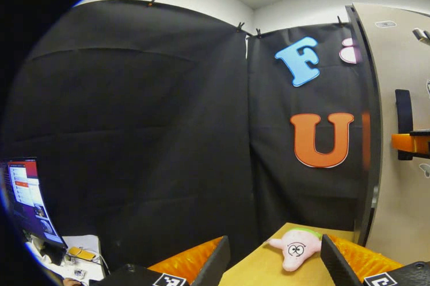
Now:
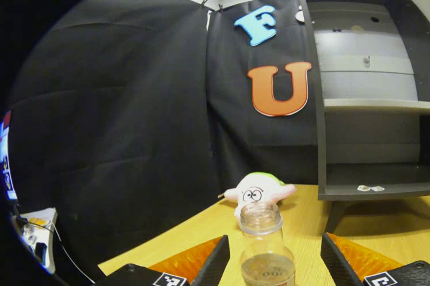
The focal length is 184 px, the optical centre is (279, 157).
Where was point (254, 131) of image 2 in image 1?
[294, 179]
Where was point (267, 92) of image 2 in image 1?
[309, 142]
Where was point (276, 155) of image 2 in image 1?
[316, 205]
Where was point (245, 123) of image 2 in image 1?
[286, 171]
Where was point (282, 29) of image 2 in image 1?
[325, 69]
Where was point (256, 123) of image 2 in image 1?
[297, 171]
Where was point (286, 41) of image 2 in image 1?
[329, 84]
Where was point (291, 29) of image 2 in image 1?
[334, 70]
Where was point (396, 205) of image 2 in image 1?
hidden
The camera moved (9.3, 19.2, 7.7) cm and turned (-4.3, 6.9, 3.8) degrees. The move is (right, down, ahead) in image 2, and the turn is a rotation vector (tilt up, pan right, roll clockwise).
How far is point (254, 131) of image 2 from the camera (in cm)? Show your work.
Same point in image 1: (294, 179)
Lens distortion: too large to triangulate
Estimated depth ≈ 86.5 cm
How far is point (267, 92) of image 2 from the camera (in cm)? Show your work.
Same point in image 1: (309, 142)
Lens distortion: too large to triangulate
Estimated depth ≈ 81.9 cm
